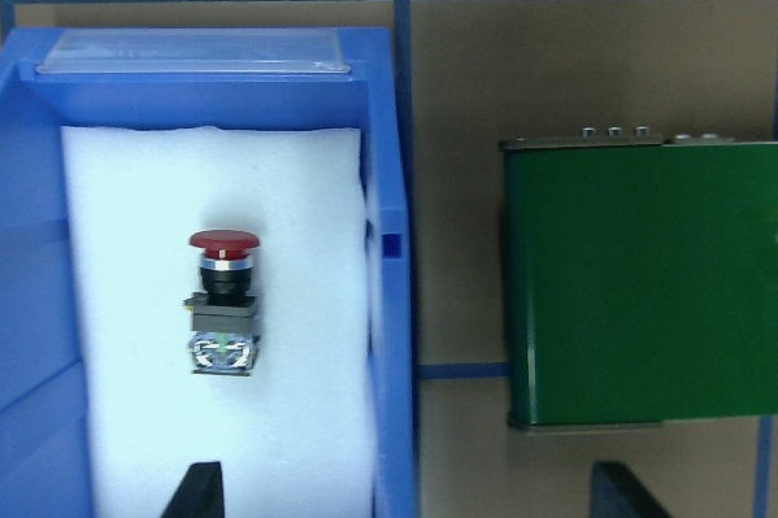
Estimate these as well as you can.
the move, not forward, that aims the claw at the red button, in cm? Answer in a sentence.
Answer:
The horizontal and vertical correction to target the red button is 9.1 centimeters left and 4.7 centimeters up.
What's the sideways correction so the jaws line up with the blue bin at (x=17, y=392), in cm? Answer in a sentence.
Answer:
The left/right displacement of the blue bin relative to the tool tip is 18.7 centimeters left.
What is the depth gap between the gripper fingertips and the blue bin, along the approach direction only, in cm? Answer in a sentence.
Answer:
Along where the gripper points, the separation between its tips and the blue bin is 13.5 centimeters.
